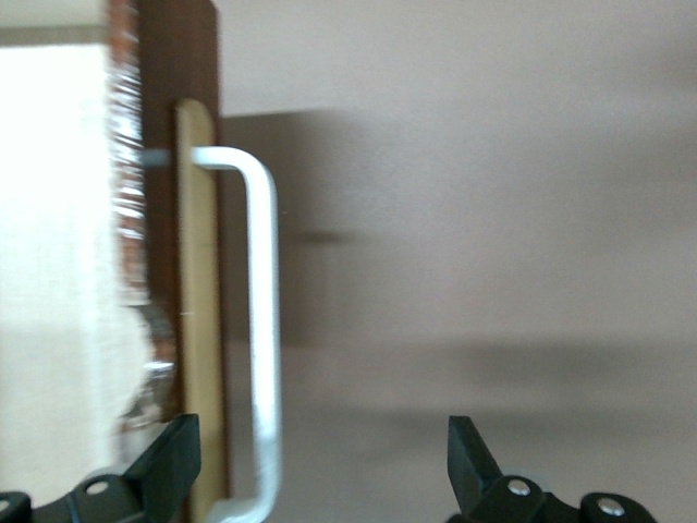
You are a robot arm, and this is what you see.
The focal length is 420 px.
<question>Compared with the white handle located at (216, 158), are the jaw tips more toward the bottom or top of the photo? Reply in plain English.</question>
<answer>The jaw tips are closer to the bottom edge than the white handle located at (216, 158).</answer>
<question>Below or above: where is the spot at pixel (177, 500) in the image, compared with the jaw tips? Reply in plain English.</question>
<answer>The spot at pixel (177, 500) appears below the jaw tips in the image.</answer>
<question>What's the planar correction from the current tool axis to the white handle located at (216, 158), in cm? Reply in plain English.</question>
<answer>To center the white handle located at (216, 158) on the tool axis, the gripper moves 4.7 centimeters left and 10.6 centimeters up.</answer>
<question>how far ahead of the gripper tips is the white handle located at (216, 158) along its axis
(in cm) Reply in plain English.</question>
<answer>The white handle located at (216, 158) lies ahead of the gripper tips, along the gripper axis, by 2.3 centimeters.</answer>
